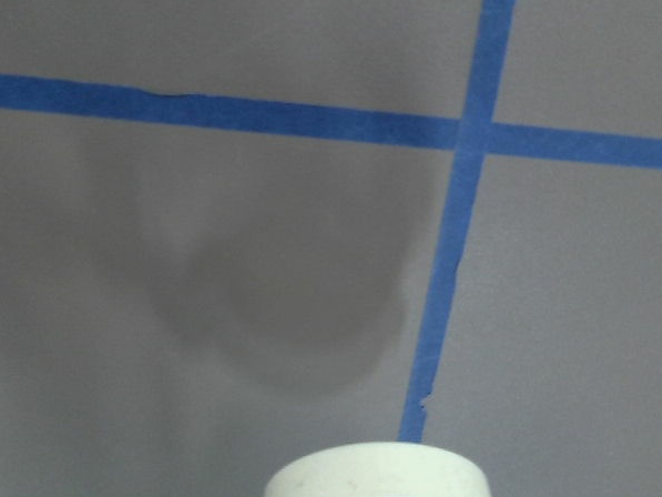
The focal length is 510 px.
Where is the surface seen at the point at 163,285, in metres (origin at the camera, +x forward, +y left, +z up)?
(0.177, 0.057, -0.013)

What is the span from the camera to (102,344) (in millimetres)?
185

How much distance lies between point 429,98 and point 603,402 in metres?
0.142

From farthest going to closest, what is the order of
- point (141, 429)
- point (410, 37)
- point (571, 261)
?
point (141, 429), point (571, 261), point (410, 37)

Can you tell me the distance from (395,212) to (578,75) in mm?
69

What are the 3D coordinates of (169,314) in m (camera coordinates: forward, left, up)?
(0.181, 0.057, -0.023)

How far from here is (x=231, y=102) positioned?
0.505ft

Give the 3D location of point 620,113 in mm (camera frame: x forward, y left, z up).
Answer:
(159, -91, 42)

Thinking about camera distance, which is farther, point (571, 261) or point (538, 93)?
point (571, 261)

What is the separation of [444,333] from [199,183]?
101 millimetres

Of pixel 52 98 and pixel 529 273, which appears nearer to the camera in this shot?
pixel 52 98

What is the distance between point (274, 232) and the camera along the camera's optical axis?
0.171 meters

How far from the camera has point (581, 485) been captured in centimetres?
22.2

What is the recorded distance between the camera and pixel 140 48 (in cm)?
14.7

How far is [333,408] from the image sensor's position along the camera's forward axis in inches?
7.83

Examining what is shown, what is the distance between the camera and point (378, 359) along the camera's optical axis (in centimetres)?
19.1

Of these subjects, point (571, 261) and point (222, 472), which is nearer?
point (571, 261)

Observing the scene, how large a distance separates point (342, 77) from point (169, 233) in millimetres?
75

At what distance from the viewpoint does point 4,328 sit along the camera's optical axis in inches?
7.11

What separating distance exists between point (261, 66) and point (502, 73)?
0.236ft

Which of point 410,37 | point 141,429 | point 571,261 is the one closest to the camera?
point 410,37

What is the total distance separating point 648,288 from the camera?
0.185m

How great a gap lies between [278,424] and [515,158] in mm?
131
